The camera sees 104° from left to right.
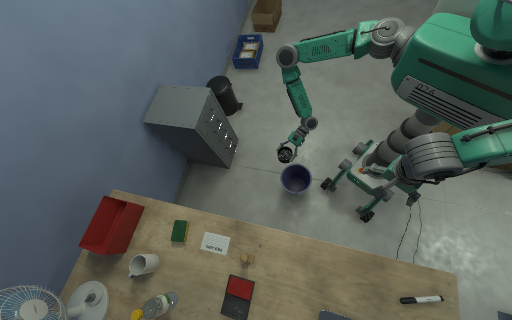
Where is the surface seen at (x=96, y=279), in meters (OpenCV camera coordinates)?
(-0.753, 0.564, 0.950)

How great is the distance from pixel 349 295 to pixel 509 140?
2.296 feet

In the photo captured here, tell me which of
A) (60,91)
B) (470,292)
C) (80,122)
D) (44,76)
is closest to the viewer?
(44,76)

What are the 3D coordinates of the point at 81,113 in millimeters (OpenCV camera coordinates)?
(-915, -244, 1055)

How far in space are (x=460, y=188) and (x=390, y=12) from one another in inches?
85.75

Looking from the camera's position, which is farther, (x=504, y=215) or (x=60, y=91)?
(x=504, y=215)

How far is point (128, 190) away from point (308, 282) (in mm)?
1292

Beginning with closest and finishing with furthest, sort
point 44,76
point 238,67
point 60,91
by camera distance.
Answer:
point 44,76 → point 60,91 → point 238,67

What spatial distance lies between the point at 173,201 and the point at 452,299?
190.2 centimetres

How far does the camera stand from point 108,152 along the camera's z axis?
1.229 metres

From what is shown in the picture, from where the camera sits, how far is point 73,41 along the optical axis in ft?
3.193

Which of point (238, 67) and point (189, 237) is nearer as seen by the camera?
point (189, 237)

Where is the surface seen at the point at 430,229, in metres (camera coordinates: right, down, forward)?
(1.324, 0.527, 1.526)

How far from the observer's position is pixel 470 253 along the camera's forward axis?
1.429 meters

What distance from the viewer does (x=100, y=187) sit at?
3.988ft

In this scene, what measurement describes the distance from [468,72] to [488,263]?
1631 millimetres

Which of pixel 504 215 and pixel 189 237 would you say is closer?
pixel 189 237

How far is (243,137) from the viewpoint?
2.133 meters

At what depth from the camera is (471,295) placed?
52.94 inches

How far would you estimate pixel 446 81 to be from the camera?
0.609 meters

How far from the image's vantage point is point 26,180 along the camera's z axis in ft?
2.916

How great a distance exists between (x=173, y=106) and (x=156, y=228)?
0.839 m

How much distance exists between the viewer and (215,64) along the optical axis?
226.9 centimetres
